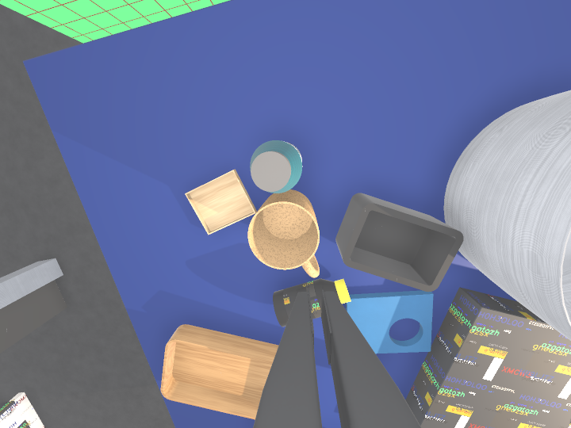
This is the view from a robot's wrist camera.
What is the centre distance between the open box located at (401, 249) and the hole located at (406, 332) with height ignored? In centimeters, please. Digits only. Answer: 15.4
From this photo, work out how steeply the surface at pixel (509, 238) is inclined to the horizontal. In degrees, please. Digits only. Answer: 89
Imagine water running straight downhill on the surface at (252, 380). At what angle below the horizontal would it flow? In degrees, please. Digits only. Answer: 0
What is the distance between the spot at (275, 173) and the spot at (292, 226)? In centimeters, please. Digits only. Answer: 15.6
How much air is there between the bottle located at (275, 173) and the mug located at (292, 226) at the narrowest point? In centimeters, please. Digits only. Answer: 1.0
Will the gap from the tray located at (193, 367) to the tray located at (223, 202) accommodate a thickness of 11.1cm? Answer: Yes
